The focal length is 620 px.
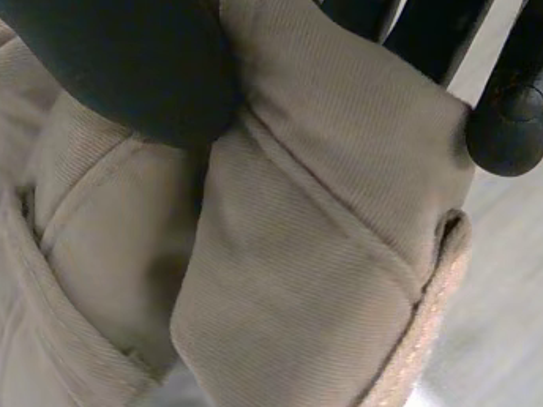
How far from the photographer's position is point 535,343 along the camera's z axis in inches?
22.17

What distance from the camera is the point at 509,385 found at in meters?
0.575

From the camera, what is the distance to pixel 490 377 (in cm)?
58.3

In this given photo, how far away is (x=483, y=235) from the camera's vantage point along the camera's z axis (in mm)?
586

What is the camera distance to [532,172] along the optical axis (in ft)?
1.851

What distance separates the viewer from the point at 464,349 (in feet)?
1.949

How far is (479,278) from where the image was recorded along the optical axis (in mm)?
588

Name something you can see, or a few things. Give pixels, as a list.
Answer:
- shorts [321,305]
